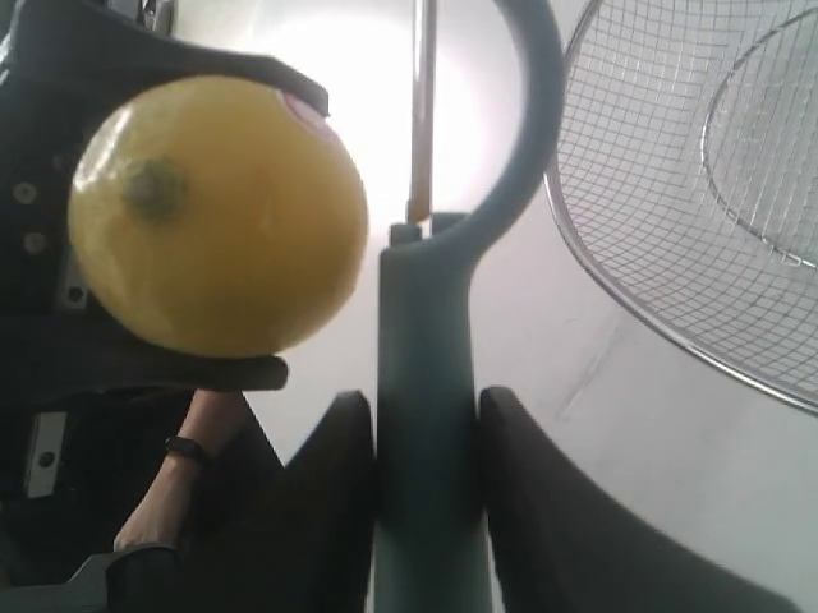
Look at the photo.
* **estimated depth of the lemon:** 10.5 centimetres
* **required jaw opening for the lemon:** 5.3 centimetres
* **estimated depth of the peeler handle:** 10.4 centimetres
